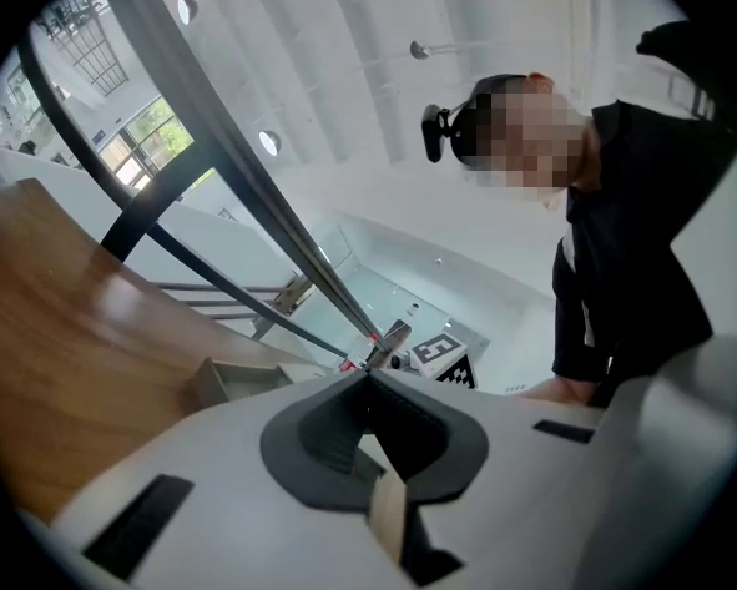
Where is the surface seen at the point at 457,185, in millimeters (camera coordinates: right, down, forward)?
(1366, -1679, 2471)

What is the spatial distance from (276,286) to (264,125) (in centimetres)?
505.8

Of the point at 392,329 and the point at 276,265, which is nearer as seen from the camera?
the point at 392,329

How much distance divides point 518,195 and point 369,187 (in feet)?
7.835

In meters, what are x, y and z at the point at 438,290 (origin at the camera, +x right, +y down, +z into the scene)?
(1.502, -0.100, 3.907)

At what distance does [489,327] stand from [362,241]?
339.4cm

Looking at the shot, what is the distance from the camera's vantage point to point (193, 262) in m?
0.321

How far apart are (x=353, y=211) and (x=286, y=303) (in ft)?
5.735

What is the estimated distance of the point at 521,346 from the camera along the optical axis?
2325 millimetres

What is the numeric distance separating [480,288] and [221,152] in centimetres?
426.0

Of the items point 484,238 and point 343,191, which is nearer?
point 484,238

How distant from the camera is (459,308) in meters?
3.631

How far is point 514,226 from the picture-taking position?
6.184 ft

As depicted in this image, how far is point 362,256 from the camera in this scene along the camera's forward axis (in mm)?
4828

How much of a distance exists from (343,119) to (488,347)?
535.2cm

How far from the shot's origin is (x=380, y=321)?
4101 millimetres

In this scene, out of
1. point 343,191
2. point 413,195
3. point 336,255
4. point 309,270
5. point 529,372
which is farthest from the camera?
point 336,255

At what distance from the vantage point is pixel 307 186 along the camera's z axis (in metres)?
3.845

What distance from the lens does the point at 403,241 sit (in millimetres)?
2468

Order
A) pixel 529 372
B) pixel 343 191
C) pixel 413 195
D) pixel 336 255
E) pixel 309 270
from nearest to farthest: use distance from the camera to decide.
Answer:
1. pixel 309 270
2. pixel 529 372
3. pixel 413 195
4. pixel 343 191
5. pixel 336 255

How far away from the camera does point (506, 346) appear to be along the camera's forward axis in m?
3.008

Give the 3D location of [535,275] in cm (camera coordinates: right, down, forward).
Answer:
(173.7, -18.8, 157.2)

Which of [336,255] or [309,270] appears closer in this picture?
[309,270]
